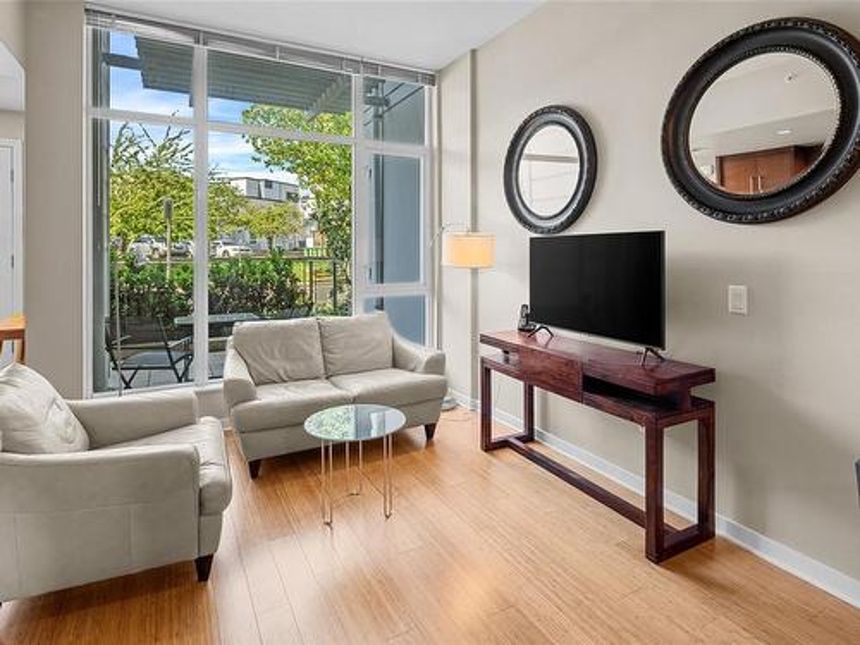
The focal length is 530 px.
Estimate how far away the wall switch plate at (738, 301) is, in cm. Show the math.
Opposite edges: (737, 284), (737, 314)
True size ≈ 13.7 cm
Apparent size = 314 - 284 = 30 px
Distance from the camera = focal length × true size / apparent size = 530 × 13.7 / 30 = 242.0 cm
